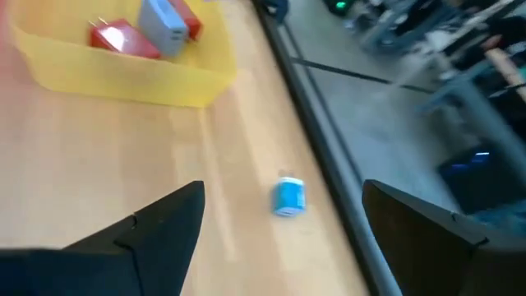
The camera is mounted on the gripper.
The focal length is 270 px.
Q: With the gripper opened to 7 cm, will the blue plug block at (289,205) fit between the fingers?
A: Yep.
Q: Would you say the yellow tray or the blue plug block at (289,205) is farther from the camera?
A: The blue plug block.
